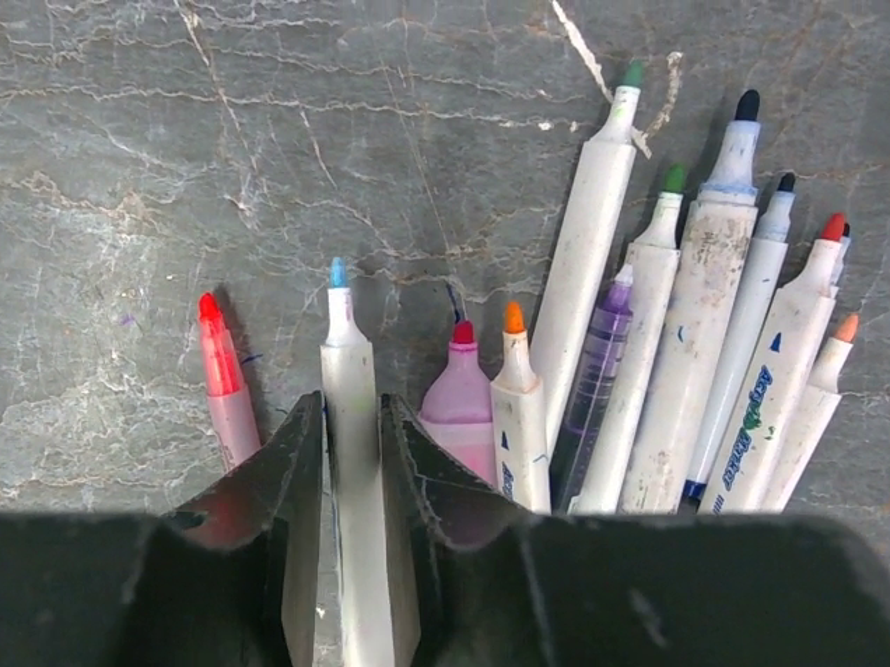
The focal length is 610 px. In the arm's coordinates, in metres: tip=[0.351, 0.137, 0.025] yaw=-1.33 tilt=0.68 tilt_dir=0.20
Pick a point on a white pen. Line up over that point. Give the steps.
White pen: at (346, 351)
Going straight down, the gripper lands at: (353, 405)
Error right in the image ~ -0.002 m
Error up in the image ~ 0.015 m
Image right, in the arm's axes = (cos(yaw), sin(yaw)) = (cos(-1.33), sin(-1.33)) = (0.238, -0.971)
Image up, in the arm's axes = (-sin(yaw), cos(yaw)) = (0.971, 0.238)
Move = error right * image right + error up * image up = -0.002 * (0.238, -0.971) + 0.015 * (0.971, 0.238) = (0.014, 0.006) m
Target = tip + move = (0.351, 0.137) + (0.014, 0.006) = (0.365, 0.143) m
Length of the move = sqrt(0.014**2 + 0.006**2) = 0.015 m
Lined up before the move (within 0.02 m)? 0.015 < 0.02, so yes
